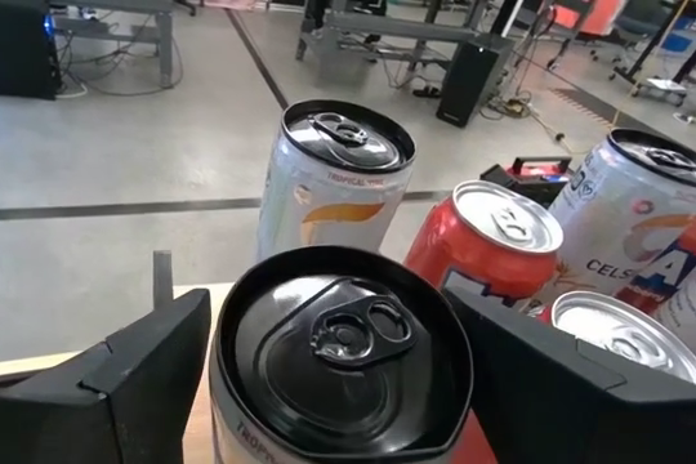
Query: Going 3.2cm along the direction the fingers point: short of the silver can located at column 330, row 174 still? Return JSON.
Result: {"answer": true}
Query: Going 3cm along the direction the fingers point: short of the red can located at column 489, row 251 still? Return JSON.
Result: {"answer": true}
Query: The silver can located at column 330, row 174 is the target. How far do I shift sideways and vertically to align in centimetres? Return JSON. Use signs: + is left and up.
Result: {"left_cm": -0.3, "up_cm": 2.5}
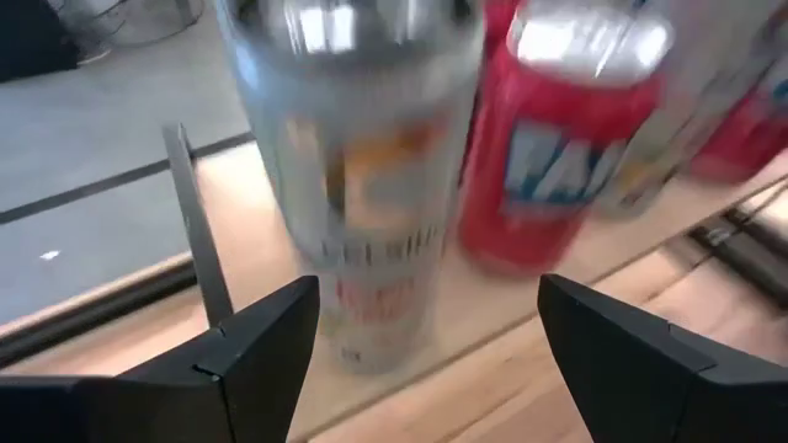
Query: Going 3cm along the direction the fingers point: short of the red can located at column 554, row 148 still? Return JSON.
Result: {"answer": true}
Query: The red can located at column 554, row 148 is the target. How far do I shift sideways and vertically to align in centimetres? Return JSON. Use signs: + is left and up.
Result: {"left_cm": -4.7, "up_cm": 3.2}
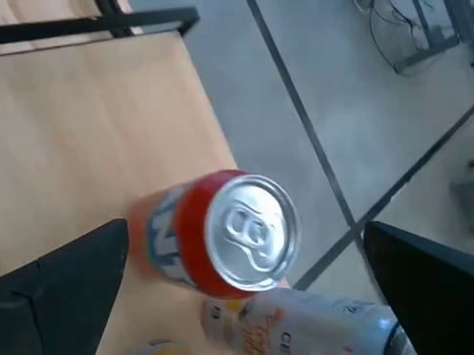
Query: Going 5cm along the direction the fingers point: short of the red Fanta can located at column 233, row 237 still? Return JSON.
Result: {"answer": false}
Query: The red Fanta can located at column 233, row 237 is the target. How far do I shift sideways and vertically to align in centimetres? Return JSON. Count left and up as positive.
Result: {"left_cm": 0.7, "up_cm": -1.9}
